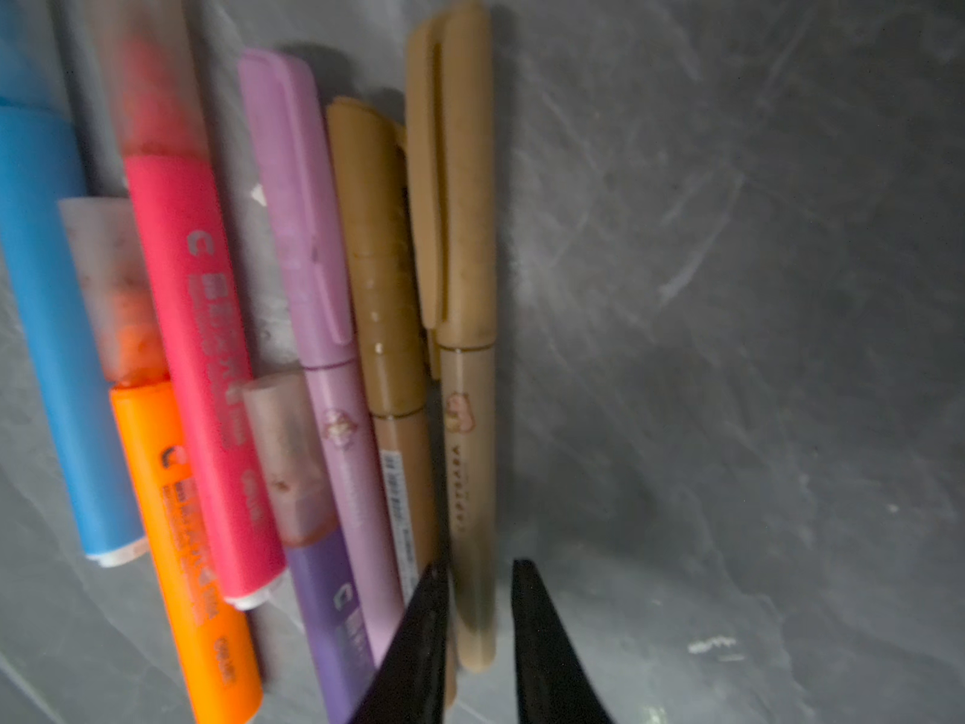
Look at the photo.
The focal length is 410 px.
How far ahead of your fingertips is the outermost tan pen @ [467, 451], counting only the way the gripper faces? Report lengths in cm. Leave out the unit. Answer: 0.7
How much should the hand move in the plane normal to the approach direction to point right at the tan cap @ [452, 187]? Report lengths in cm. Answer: 0.3 left and 7.9 up
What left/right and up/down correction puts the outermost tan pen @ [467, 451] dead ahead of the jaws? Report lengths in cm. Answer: 0.0 left and 3.0 up
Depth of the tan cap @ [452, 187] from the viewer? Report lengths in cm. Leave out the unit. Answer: 7.4
